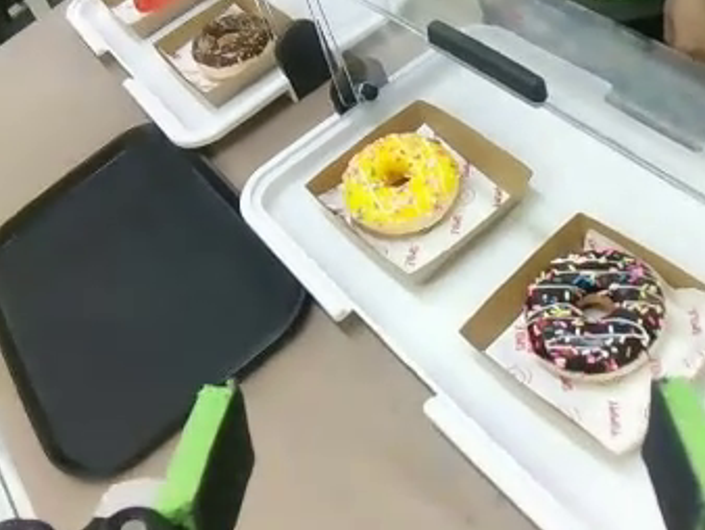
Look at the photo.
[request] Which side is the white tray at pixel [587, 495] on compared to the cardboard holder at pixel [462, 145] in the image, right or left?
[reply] Right
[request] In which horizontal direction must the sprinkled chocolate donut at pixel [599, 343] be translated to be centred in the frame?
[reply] Left
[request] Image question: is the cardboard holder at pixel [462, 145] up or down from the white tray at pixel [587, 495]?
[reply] Up
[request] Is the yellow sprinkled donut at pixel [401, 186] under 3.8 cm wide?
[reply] No
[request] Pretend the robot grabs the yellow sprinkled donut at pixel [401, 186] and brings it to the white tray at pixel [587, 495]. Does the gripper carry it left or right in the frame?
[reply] Right
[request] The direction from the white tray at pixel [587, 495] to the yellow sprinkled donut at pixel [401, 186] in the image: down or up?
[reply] Up
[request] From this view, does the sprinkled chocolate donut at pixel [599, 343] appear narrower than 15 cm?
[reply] Yes
